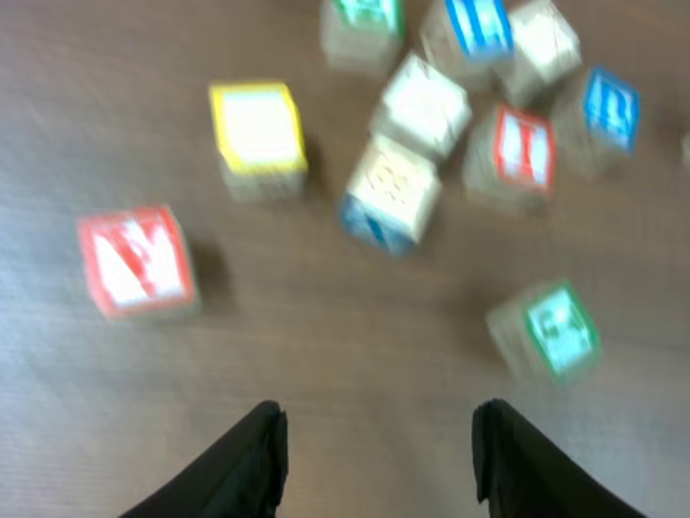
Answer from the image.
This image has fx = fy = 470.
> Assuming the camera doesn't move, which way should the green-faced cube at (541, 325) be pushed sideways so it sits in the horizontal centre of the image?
left
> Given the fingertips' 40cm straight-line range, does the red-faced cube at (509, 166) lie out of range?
No
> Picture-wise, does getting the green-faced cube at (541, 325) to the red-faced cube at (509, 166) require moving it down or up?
up
